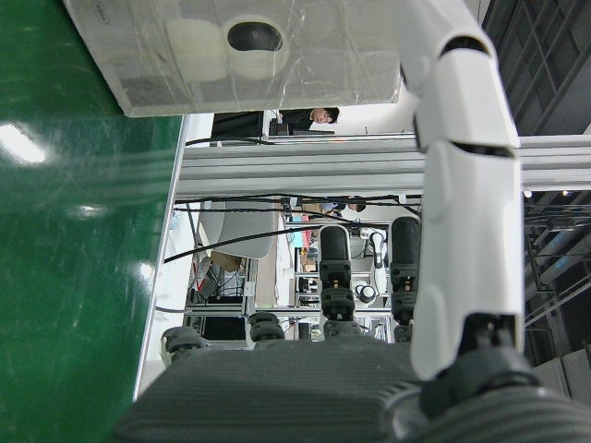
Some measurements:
1. Point [235, 388] and point [132, 145]: how much farther off is the second one?
189 millimetres
2. How far from the box @ [231, 51] is point [132, 145]?
96 millimetres
3. Not the pixel distance, the real one: how far is point [235, 388] from point [449, 215]?
55 millimetres
4. So how far away from us is the box @ [231, 51] in this picture?
230 millimetres
5. What distance is point [202, 103] from the camera at?
263 millimetres
6. Please report the distance between the lens and point [367, 430].
77 millimetres
7. For this image, determine the depth of point [391, 25].
215 millimetres
